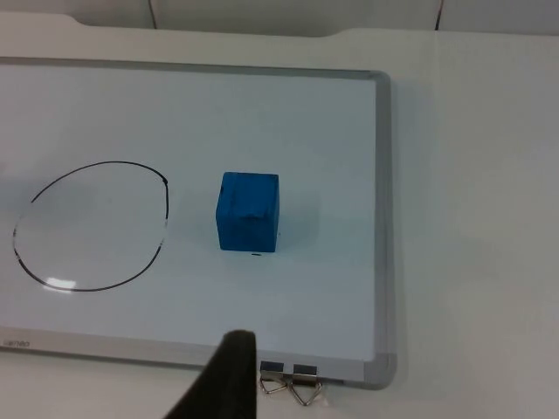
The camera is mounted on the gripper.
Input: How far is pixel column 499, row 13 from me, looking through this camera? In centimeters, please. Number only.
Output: 69.9
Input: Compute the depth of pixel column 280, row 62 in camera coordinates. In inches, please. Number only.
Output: 26.7
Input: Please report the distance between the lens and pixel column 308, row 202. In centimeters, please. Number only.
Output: 51.6
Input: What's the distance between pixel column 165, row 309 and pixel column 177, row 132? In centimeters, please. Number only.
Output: 22.7
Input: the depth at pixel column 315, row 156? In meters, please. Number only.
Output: 0.557
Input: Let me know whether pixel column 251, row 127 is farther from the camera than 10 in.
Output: yes
